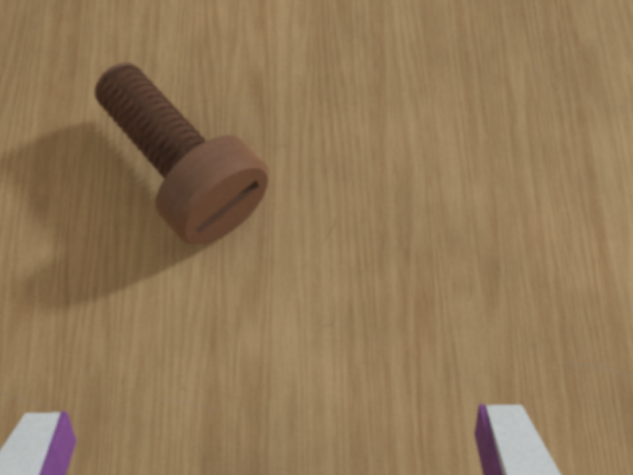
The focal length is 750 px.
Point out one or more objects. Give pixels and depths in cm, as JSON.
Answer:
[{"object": "bolt", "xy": [200, 178], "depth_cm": 23.2}]

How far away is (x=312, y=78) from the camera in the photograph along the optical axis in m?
0.287

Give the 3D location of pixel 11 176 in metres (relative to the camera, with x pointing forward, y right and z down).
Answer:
(0.283, -0.117, -0.023)

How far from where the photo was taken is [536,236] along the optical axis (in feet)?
0.834

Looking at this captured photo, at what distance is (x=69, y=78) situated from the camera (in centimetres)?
29.8

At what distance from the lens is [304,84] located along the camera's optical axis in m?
0.286

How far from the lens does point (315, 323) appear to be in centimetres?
25.0

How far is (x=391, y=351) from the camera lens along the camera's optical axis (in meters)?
0.244

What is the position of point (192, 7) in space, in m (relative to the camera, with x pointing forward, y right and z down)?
(0.306, -0.051, -0.094)

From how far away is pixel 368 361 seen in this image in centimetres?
24.4

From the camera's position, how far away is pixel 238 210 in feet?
0.838
